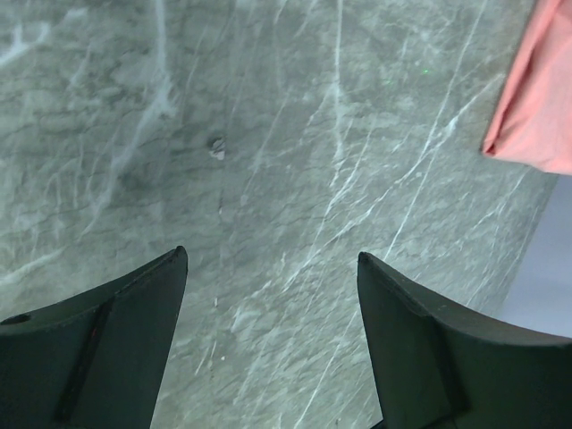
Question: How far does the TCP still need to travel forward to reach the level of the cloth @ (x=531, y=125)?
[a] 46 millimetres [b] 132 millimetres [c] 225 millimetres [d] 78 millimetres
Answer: [c]

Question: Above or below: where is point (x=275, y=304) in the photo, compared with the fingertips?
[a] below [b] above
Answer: [a]

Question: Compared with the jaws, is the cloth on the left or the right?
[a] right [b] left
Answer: [a]

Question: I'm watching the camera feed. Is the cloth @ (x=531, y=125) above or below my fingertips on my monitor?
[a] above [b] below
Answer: [a]

